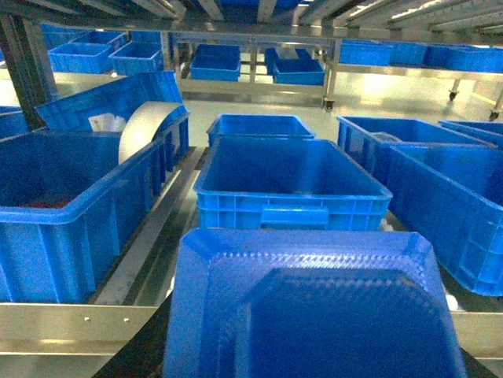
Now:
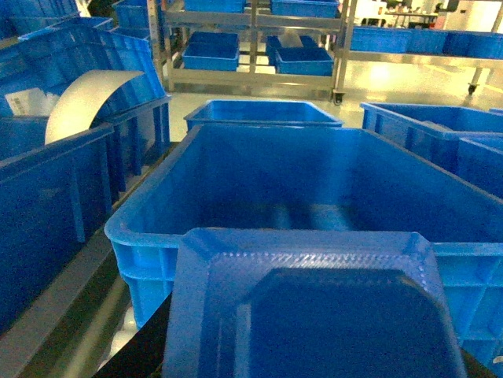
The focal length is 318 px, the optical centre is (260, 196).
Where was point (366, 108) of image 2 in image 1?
[340, 121]
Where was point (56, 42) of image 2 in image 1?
[125, 84]
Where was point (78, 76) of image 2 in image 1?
[138, 106]
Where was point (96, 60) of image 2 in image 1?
[148, 93]
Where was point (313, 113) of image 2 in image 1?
[298, 125]
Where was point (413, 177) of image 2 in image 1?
[348, 171]
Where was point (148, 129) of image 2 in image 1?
[176, 137]
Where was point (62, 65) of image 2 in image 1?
[127, 98]
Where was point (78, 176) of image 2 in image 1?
[147, 171]
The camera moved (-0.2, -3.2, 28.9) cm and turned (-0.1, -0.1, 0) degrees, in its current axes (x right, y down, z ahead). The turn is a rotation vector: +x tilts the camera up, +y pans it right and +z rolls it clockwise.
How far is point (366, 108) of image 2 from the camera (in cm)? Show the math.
In image 1: (340, 121)
Lens distortion: small
Corrected for the turn = (340, 121) rotated by (0.1, 0.1, 0) degrees = (341, 120)
Parallax in x = 341 − 366 = -25 px
Pixels from centre = 341 − 260 = 81 px
Depth = (focal length × move right − pixels from centre × move ahead) / parallax = (318 × (-0.2) − 81 × 28.9) / (-25) = (-63.6 − 2340.9) / (-25) = -2404.5 / (-25) = 96.2 cm
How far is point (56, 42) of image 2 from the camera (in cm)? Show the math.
In image 1: (125, 84)
Lens distortion: small
Corrected for the turn = (125, 84) rotated by (0.1, 0.1, 0) degrees = (126, 83)
Parallax in x = 126 − 56 = 70 px
Pixels from centre = 126 − 260 = -134 px
Depth = (focal length × move right − pixels from centre × move ahead) / parallax = (318 × (-0.2) − (-134) × 28.9) / 70 = (-63.6 − (-3872.6)) / 70 = 3809 / 70 = 54.4 cm
